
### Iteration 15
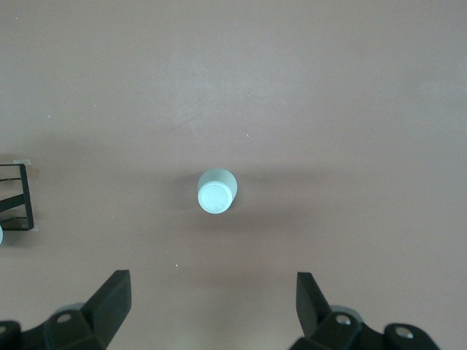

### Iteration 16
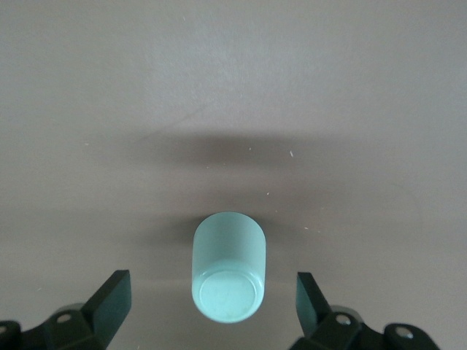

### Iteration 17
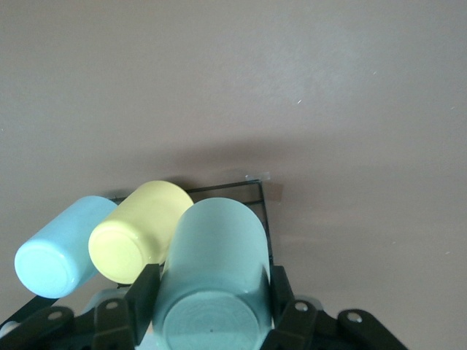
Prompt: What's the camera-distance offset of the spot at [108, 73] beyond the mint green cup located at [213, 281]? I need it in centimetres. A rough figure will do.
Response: 22 centimeters

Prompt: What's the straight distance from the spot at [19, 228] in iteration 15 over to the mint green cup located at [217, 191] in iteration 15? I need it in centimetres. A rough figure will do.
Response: 41 centimeters

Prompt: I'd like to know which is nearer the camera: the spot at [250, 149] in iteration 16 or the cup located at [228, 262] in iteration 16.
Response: the cup located at [228, 262] in iteration 16

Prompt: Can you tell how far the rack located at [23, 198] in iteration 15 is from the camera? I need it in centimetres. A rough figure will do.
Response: 53 centimeters

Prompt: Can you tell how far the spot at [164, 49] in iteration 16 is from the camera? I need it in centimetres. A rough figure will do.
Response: 25 centimeters

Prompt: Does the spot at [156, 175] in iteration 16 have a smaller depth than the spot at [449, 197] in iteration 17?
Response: yes

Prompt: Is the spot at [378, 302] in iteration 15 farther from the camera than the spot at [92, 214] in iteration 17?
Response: yes

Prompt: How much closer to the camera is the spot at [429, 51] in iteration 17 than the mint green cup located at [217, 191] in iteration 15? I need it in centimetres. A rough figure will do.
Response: 15 centimeters

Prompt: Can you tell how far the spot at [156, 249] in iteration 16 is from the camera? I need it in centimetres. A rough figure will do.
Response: 30 centimeters

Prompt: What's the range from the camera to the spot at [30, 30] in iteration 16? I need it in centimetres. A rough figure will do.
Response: 24 centimeters

